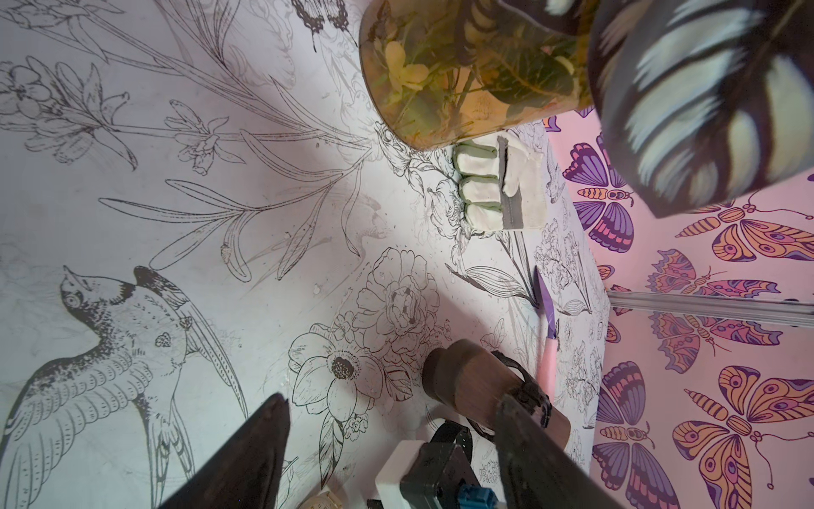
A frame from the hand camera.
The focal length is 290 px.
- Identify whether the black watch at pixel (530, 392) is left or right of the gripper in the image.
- Right
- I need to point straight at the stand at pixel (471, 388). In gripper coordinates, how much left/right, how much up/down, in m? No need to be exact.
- 0.06 meters to the right, 0.09 meters down
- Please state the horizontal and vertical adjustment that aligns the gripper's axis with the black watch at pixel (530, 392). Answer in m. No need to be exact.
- 0.12 meters to the right, 0.13 meters down
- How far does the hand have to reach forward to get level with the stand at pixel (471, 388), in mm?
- Roughly 82 millimeters
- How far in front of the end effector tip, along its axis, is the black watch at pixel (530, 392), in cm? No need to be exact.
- Roughly 11 centimeters
